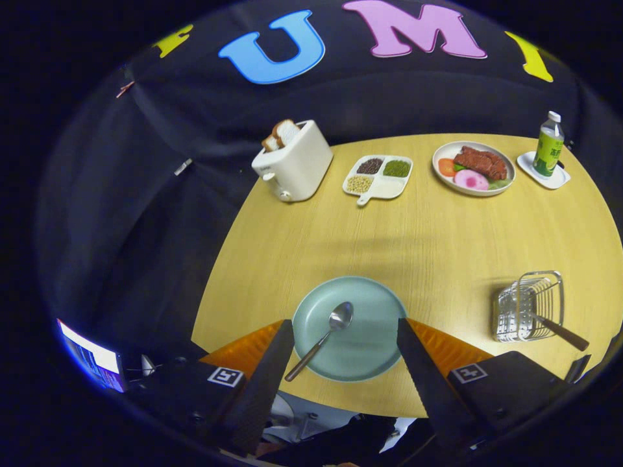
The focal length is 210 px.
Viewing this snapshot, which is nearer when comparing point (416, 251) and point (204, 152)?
point (416, 251)

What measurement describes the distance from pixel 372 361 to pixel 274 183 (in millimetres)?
507

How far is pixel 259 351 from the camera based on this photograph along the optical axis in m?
0.098

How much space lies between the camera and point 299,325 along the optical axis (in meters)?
0.355

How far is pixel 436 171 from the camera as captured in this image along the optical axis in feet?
1.349

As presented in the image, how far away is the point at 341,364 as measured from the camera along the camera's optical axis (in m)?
0.285

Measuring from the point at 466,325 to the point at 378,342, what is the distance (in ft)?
0.486

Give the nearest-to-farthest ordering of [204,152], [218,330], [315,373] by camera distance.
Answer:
[315,373] < [218,330] < [204,152]

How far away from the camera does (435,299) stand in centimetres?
28.7

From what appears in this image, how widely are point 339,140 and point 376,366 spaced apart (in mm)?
772

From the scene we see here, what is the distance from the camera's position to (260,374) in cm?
7.5

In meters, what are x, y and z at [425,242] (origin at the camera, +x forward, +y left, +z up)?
(0.353, -0.209, -0.019)

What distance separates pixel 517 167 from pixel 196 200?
4.000ft

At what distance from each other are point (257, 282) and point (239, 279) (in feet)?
0.222

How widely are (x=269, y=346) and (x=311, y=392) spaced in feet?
1.003

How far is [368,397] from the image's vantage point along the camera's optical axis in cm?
23.4

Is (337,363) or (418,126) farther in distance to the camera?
(418,126)

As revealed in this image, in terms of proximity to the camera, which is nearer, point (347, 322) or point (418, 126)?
point (347, 322)

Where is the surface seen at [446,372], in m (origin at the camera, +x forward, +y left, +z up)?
(0.059, -0.056, -0.071)

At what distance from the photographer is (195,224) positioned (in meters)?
0.905

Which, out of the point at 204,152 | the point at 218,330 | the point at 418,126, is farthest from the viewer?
the point at 204,152

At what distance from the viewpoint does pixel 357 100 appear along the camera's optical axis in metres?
0.536

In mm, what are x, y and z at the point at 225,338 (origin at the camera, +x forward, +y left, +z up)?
(436, 226, -290)
